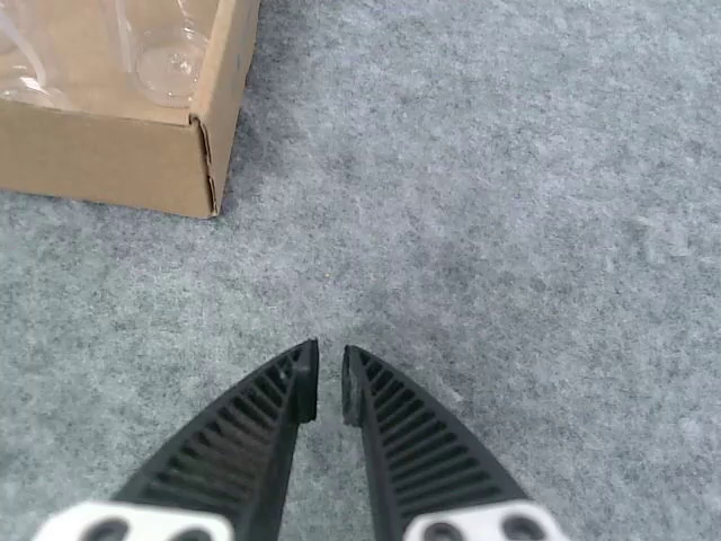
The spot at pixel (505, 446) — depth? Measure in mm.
173 mm.

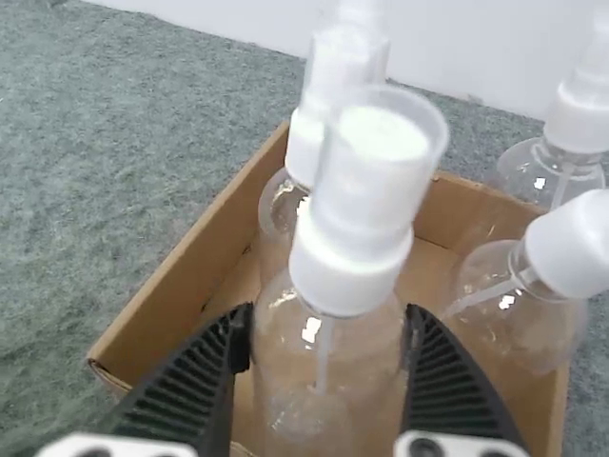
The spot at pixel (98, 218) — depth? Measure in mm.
240 mm.

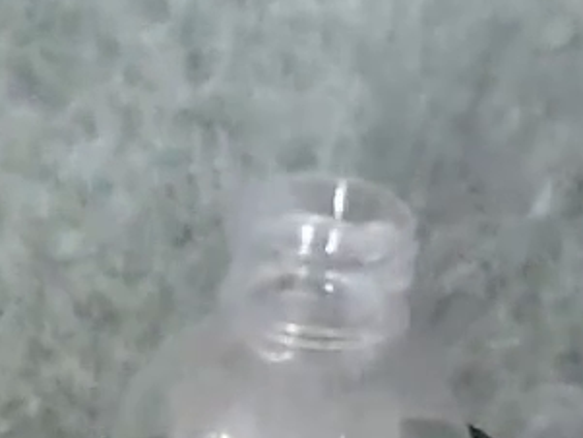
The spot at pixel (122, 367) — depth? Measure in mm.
125 mm.

